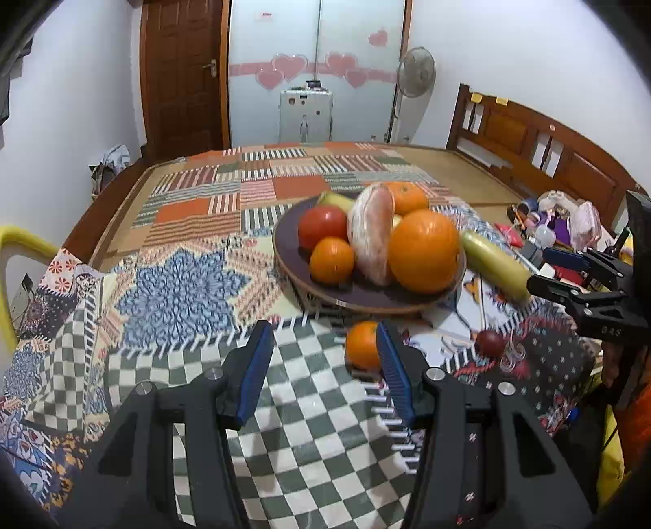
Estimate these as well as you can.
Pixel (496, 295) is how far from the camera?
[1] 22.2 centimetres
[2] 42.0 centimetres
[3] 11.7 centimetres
1
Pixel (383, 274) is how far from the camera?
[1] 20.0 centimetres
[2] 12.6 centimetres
1
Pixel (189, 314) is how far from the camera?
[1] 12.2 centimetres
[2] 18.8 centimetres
2
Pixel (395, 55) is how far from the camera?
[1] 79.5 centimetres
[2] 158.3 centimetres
2
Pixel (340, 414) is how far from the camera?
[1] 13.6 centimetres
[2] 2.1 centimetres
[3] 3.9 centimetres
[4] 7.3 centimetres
1
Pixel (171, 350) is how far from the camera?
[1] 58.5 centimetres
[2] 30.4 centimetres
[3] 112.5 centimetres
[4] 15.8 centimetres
4
